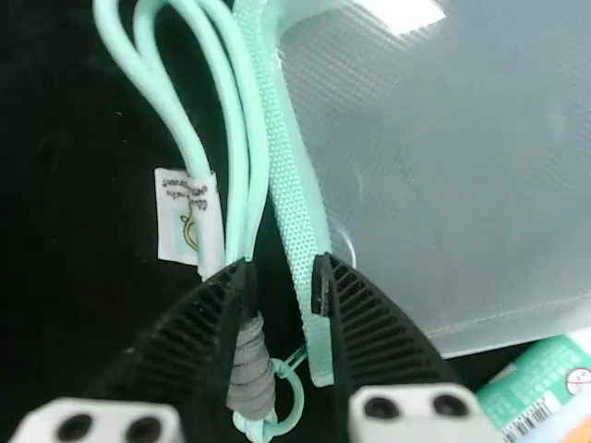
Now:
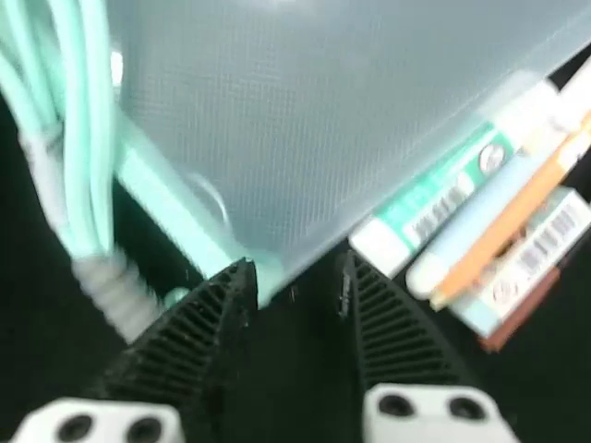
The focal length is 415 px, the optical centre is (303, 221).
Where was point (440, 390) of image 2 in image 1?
on the gripper
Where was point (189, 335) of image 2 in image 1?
on the gripper
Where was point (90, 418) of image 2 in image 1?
on the gripper
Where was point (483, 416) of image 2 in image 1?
on the gripper
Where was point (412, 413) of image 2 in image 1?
on the gripper
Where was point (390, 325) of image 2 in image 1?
on the gripper
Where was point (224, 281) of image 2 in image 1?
on the gripper
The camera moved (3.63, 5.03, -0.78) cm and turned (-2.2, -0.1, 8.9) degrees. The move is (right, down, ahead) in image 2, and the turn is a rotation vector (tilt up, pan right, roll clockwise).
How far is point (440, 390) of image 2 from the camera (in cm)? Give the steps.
Same point in image 1: it moves with the camera, so can't triangulate
Depth by eye ≈ 7.9 cm
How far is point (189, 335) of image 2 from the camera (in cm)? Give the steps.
Same point in image 1: it moves with the camera, so can't triangulate
Depth by eye ≈ 9.8 cm
